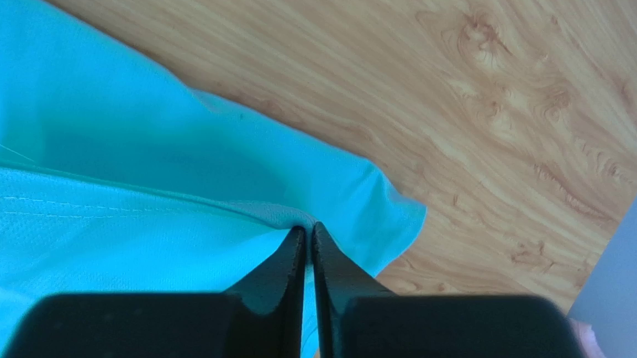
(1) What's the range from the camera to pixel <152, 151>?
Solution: 17.1 cm, roughly.
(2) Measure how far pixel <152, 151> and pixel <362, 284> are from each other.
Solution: Best guess: 13.3 cm.
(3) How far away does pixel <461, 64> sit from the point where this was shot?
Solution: Around 24.7 cm.
